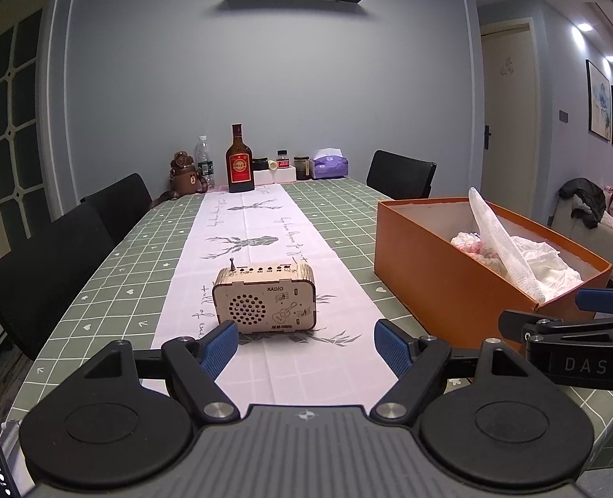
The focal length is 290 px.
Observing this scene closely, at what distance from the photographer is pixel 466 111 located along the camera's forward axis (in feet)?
4.339

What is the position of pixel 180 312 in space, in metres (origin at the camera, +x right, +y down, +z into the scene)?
(-0.177, 0.089, 0.378)

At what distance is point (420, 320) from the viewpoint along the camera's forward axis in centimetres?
34.1

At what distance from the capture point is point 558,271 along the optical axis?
0.247 m

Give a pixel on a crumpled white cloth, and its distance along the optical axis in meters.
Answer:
(548, 267), 0.254 meters

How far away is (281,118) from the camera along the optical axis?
114.6cm

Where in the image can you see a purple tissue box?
(330,163)

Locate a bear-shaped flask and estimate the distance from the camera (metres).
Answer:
[182, 177], 1.042 metres

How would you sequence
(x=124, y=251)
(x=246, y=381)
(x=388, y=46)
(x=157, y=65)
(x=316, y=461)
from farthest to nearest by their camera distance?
(x=388, y=46) → (x=157, y=65) → (x=124, y=251) → (x=246, y=381) → (x=316, y=461)

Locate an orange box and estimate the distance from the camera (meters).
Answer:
[442,283], 0.291 meters

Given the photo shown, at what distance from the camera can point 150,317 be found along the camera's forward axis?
0.366m

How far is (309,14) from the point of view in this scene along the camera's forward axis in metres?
0.981

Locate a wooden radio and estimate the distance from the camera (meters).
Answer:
(265, 299), 0.318 meters

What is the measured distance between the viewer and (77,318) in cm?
34.9

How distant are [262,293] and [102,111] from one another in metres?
1.212

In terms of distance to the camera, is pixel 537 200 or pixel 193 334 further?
pixel 537 200

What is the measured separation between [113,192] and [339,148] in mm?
938

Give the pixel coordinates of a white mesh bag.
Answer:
(497,244)

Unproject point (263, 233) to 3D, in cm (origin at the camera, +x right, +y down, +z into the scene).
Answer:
(-9.7, -3.4, 64.9)

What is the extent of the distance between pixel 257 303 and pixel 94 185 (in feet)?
3.913

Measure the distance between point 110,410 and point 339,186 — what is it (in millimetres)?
1067

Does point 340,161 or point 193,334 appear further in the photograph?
point 340,161

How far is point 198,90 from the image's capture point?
1.015 metres
